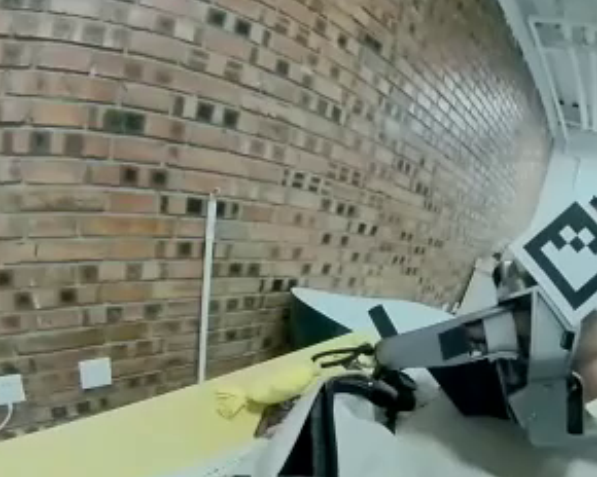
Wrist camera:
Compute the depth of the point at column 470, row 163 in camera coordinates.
Roughly 1863mm.
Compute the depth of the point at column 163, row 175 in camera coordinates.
Roughly 740mm.
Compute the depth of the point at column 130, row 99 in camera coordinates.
Roughly 646mm.
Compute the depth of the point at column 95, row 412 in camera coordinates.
Roughly 713mm.
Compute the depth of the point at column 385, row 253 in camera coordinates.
Roughly 1498mm.
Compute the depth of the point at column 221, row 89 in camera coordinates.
Roughly 786mm.
